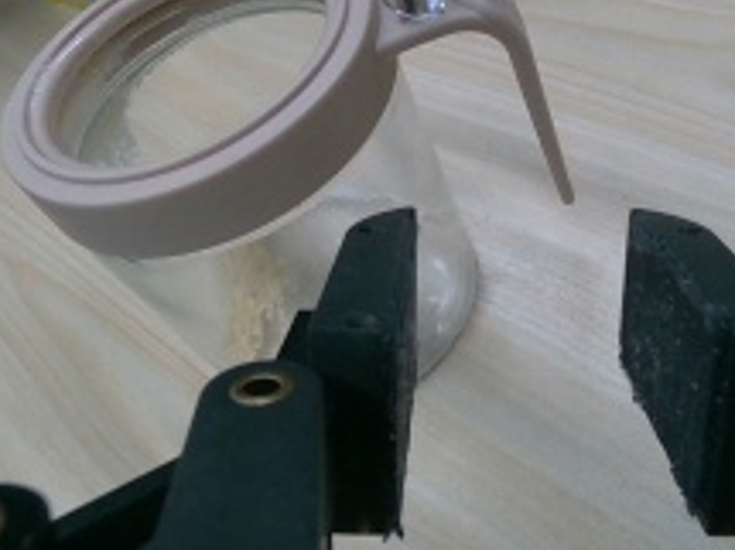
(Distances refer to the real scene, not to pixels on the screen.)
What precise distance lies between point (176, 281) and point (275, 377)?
8.2 centimetres

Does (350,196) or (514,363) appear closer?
(350,196)

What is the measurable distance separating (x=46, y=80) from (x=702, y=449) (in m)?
0.146

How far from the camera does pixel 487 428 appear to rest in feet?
0.603

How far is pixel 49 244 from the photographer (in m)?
0.284

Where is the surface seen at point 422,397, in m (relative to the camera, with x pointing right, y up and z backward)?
(0.015, -0.032, -0.195)

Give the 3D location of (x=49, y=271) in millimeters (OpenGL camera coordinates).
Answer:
(-110, 2, -275)

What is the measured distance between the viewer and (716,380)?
72 mm

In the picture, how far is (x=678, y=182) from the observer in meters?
0.202

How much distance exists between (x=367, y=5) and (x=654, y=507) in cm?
12.2

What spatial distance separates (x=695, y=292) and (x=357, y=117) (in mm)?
77

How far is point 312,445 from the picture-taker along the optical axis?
2.57 inches

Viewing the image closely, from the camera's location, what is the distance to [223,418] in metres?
0.069

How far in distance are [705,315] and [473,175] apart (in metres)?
0.161

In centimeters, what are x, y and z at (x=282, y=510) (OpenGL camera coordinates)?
(-0.6, -1.8, -5.9)

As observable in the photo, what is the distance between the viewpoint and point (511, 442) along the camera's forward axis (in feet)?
0.589

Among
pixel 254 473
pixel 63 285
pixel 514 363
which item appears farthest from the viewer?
pixel 63 285

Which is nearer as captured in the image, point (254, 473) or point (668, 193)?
point (254, 473)

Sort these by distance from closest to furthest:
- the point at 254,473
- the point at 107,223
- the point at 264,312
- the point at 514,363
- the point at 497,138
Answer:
1. the point at 254,473
2. the point at 107,223
3. the point at 264,312
4. the point at 514,363
5. the point at 497,138

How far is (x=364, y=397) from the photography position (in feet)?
0.251

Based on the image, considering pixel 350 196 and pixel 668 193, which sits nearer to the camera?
pixel 350 196

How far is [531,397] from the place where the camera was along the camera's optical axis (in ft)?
0.604
